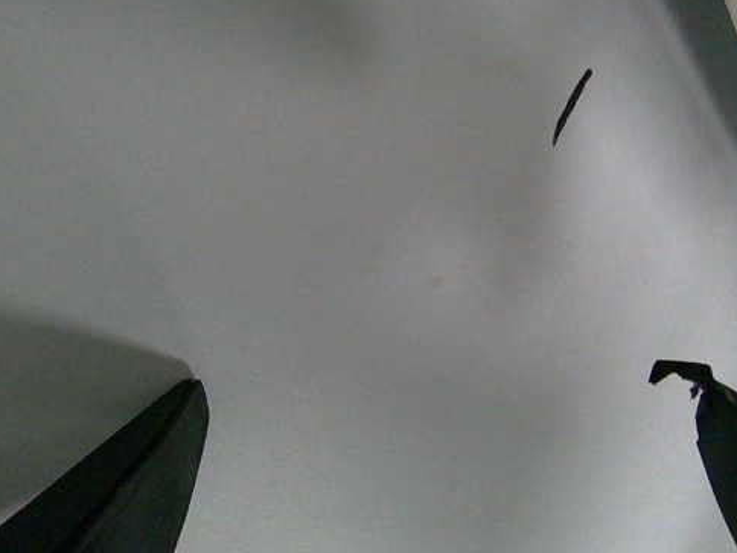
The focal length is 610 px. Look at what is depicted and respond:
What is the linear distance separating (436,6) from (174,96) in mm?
57

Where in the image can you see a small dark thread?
[571,105]

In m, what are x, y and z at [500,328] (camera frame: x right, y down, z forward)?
(0.034, 0.013, 0.156)

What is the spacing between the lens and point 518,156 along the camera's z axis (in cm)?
14.5

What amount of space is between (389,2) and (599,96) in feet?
0.256

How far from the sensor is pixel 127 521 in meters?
0.076

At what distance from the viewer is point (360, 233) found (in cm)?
11.9

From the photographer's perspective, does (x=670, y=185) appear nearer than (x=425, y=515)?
No

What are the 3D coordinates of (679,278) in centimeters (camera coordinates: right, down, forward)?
(11.7, 0.1, 22.5)

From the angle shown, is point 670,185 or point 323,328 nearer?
point 323,328

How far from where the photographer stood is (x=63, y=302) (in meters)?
0.088

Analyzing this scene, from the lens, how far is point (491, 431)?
0.164m

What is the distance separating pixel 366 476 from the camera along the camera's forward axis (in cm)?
13.5

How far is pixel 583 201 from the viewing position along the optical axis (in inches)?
6.65

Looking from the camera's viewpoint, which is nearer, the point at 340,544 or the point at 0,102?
the point at 0,102

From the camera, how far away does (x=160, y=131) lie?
90 millimetres
